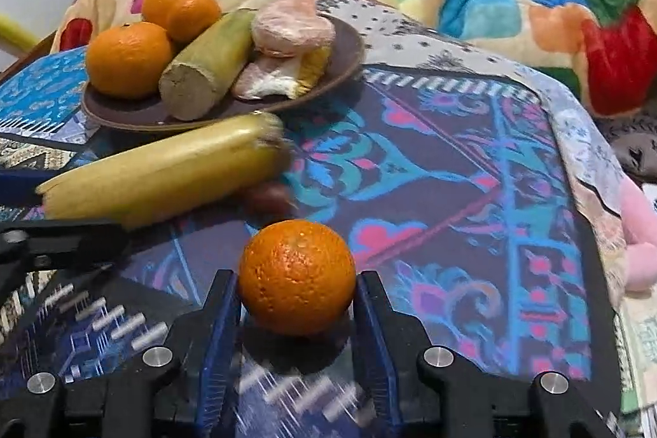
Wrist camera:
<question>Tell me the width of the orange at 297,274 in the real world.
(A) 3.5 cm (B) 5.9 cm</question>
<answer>(A) 3.5 cm</answer>
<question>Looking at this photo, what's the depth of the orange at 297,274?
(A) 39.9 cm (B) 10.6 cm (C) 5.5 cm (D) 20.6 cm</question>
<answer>(B) 10.6 cm</answer>
